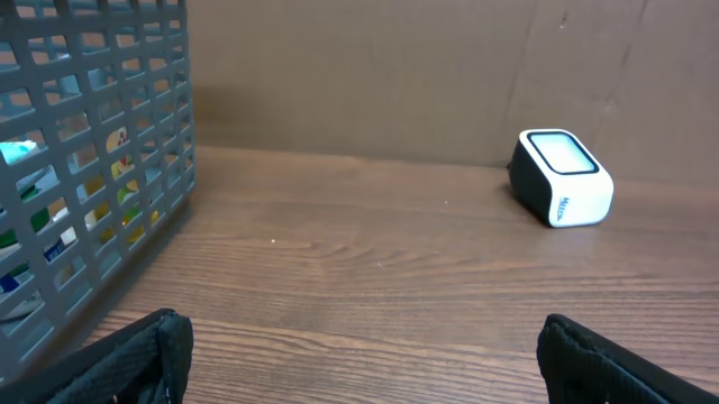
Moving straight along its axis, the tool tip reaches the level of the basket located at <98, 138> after 17.1 centimeters.
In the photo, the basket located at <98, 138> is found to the left of the gripper.
